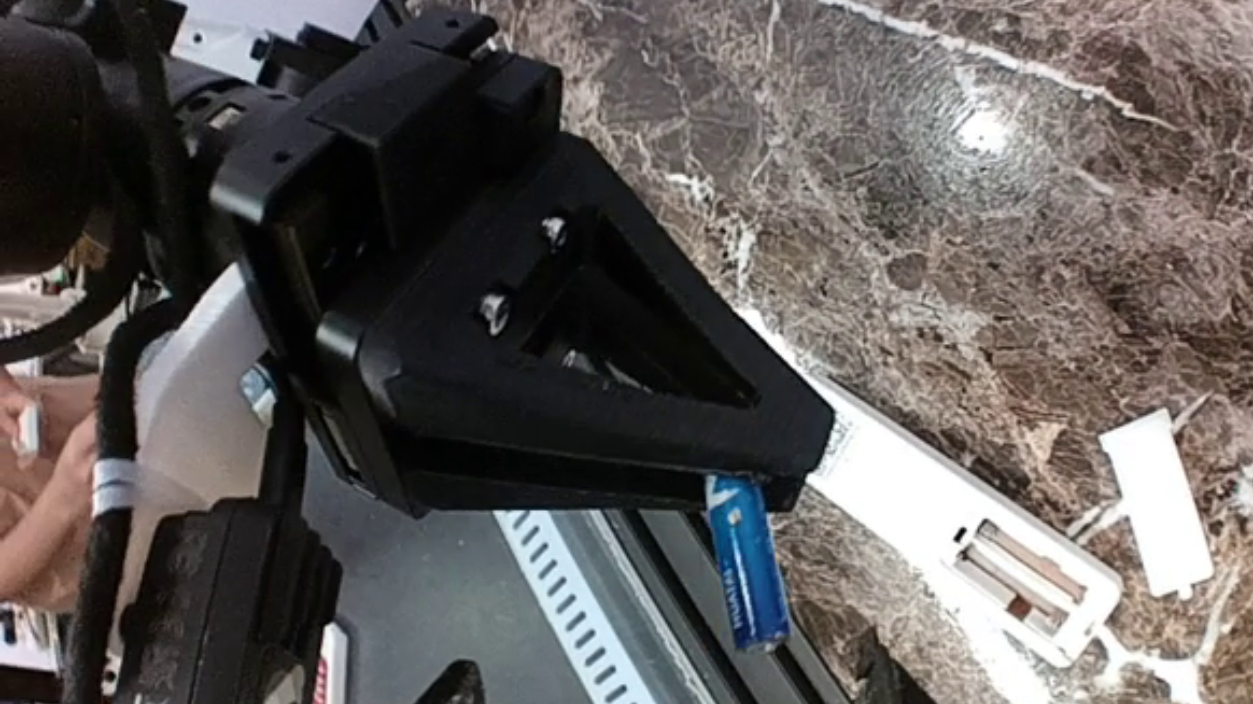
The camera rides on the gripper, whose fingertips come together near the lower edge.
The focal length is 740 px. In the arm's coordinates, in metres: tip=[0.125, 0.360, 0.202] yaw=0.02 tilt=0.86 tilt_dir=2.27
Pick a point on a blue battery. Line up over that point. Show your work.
Blue battery: pixel (754, 584)
Where the gripper would land: (759, 658)
Gap right in the image: about -0.002 m
Gap up in the image: about 0.012 m
Image right, in the arm's axes = (cos(yaw), sin(yaw)) = (cos(0.02), sin(0.02)) = (1.000, 0.020)
Image up, in the arm's axes = (-sin(yaw), cos(yaw)) = (-0.020, 1.000)
Move = gap right * image right + gap up * image up = -0.002 * (1.000, 0.020) + 0.012 * (-0.020, 1.000) = (-0.002, 0.012) m
Target = tip + move = (0.125, 0.360) + (-0.002, 0.012) = (0.123, 0.372) m
Length of the move = sqrt((-0.002)^2 + 0.012^2) = 0.012 m
Lined up already (within 0.02 m)? 0.012 < 0.02, so yes
